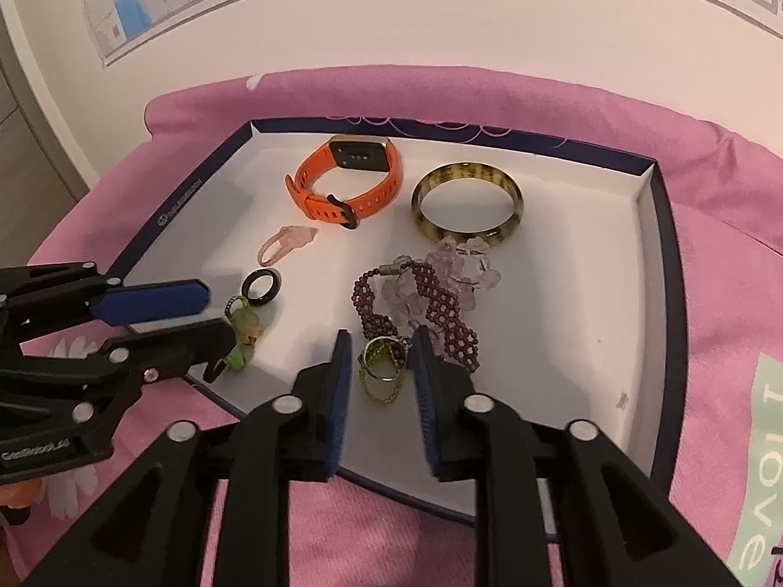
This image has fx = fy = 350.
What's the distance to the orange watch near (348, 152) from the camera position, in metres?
Looking through the camera, the orange watch near (348, 152) is about 0.218 metres away.

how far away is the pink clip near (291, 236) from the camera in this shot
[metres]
Along the camera's viewing axis, the pink clip near (291, 236) is 0.189 metres out.

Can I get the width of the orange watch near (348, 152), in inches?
The orange watch near (348, 152) is roughly 2.6 inches across.

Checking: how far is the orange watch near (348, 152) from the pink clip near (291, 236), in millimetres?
The estimated distance from the pink clip near (291, 236) to the orange watch near (348, 152) is 69 millimetres.

